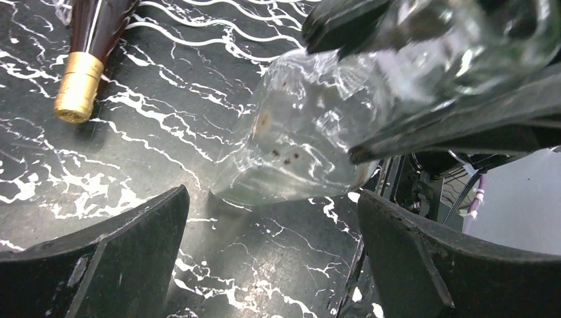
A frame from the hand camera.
Along the viewing direction, how far away is the dark wine bottle? (Unit: centimetres) Leave out the unit.
Answer:
28.9
I'd like to know the distance between the dark wine bottle at column 100, row 16 and the gold foil cap at column 85, row 66. (Unit: centimetres) Leave out the unit.
Answer:
6.3
What size is the gold foil cap along its longest edge? (Unit: centimetres) Leave out the unit.
Answer:
6.8
Guess how far the gold foil cap is from the lens. (Unit: centimetres) Leave out the unit.
Answer:
26.6
